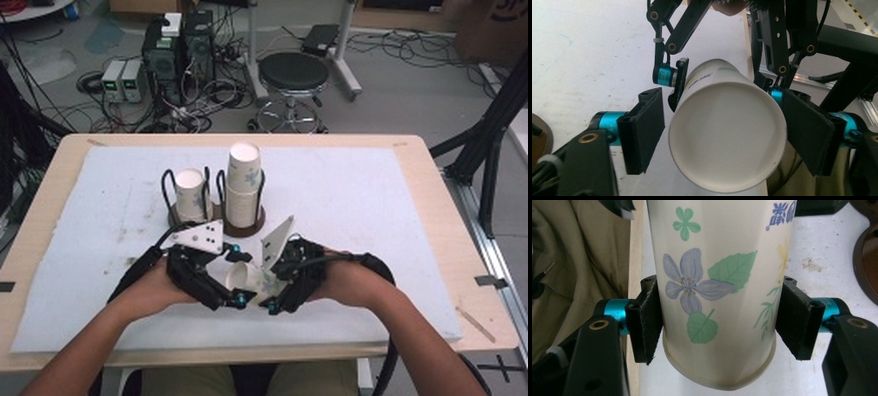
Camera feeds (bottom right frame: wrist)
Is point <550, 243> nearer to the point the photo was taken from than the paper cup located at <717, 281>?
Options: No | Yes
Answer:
No
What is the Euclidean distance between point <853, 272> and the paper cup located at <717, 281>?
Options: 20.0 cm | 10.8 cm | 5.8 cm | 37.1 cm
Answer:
20.0 cm
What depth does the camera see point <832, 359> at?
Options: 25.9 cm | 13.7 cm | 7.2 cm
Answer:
7.2 cm
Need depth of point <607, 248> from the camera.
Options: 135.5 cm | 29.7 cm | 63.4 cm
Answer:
29.7 cm
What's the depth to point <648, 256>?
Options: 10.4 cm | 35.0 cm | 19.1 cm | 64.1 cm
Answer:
19.1 cm
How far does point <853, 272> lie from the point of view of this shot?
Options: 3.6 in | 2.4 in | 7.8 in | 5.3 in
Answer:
7.8 in
